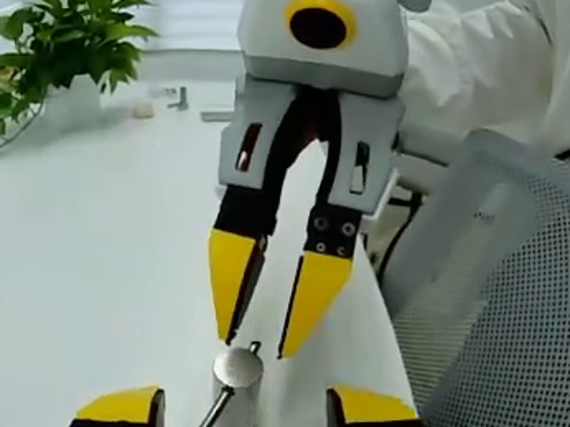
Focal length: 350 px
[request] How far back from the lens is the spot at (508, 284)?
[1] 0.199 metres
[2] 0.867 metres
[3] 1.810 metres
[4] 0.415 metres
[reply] 1
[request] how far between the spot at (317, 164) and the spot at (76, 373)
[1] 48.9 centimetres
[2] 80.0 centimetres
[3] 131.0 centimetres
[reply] 1
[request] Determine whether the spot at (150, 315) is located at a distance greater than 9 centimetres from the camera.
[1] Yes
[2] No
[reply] 1
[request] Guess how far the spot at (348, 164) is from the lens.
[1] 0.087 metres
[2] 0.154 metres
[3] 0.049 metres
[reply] 2
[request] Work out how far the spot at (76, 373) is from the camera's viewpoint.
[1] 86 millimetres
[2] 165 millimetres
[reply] 2
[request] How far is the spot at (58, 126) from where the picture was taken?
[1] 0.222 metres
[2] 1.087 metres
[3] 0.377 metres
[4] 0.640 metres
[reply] 4
